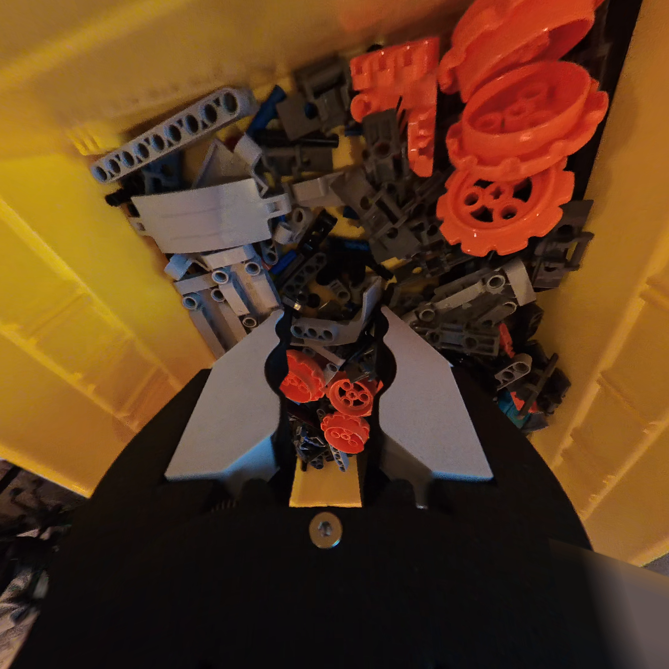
Operator: Which one is more in the foreground, the yellow bin near <90, 253> or the surface at <131, 482>? Use a full sentence.
Robot: In the depth comparison of the yellow bin near <90, 253> and the surface at <131, 482>, the closer one is the surface at <131, 482>.
Operator: Roughly how far is the surface at <99, 5> from the yellow bin near <90, 253> in the actual scene in cm? Use a full sentence.
Robot: The distance of the surface at <99, 5> from the yellow bin near <90, 253> is about 9.3cm.
Operator: What is the distance between the surface at <386, 250> and the surface at <397, 530>, measured point to point in cm? Use a full sentence.
Robot: Going straight from the surface at <386, 250> to the surface at <397, 530> covers 10.3cm.
Operator: Farther one, the surface at <99, 5> or the surface at <49, 262>? Use a full sentence.
Robot: Of the pair the surface at <99, 5> and the surface at <49, 262>, the one farther out is the surface at <49, 262>.
Operator: Measure how far the surface at <49, 262> and the surface at <131, 482> are from each other. Answer in cm. Use a full sentence.
Robot: The real-world distance between the surface at <49, 262> and the surface at <131, 482> is approximately 8.5cm.
